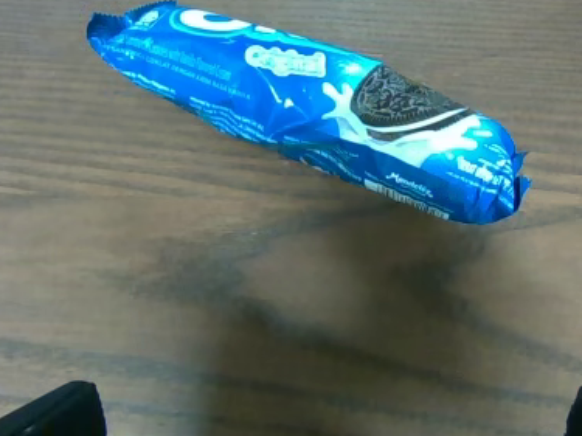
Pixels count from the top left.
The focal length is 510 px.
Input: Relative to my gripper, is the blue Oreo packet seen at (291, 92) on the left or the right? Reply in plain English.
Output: Left.
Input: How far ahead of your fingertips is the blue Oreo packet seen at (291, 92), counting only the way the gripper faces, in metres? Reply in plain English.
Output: 0.128 m in the pointing direction.
